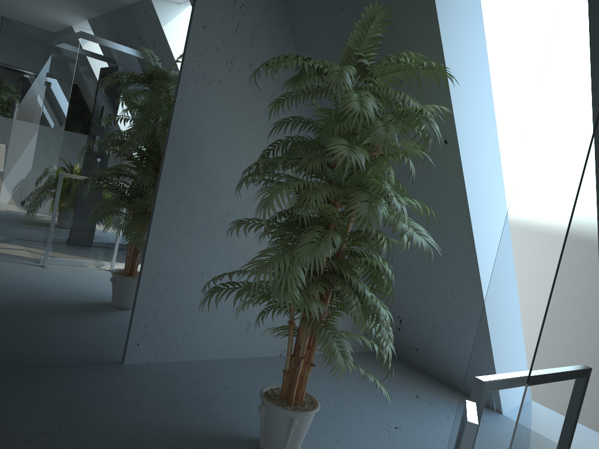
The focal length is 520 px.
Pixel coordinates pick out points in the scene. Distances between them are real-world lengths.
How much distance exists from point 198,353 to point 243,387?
0.42 metres

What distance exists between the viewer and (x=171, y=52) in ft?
9.22

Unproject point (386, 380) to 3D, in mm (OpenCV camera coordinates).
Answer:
(615, 1108, 3674)

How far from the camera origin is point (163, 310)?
3.07 meters

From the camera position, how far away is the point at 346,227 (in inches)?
90.7

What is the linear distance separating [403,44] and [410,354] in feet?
8.04

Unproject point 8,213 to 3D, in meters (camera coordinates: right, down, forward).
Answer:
(-1.40, -0.05, 2.49)

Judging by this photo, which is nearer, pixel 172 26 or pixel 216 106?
pixel 172 26

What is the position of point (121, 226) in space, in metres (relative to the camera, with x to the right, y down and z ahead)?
(-0.97, 0.01, 2.83)

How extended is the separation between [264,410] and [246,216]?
133 cm

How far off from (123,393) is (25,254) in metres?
0.85

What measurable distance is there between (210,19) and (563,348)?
2.72 meters

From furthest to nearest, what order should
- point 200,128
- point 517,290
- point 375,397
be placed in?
point 375,397, point 200,128, point 517,290

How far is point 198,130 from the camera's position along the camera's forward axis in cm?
298

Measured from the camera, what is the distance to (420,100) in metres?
2.70

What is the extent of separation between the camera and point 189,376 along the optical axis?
9.88 ft

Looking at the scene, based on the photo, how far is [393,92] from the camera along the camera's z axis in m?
2.09

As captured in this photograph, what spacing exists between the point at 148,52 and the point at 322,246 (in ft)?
4.94

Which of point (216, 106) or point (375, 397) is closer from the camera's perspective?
point (216, 106)

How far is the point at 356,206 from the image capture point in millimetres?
1906

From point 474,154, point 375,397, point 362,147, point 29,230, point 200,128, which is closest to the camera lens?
point 362,147

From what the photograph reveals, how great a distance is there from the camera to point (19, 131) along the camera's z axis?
245 centimetres

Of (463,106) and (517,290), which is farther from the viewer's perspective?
(463,106)
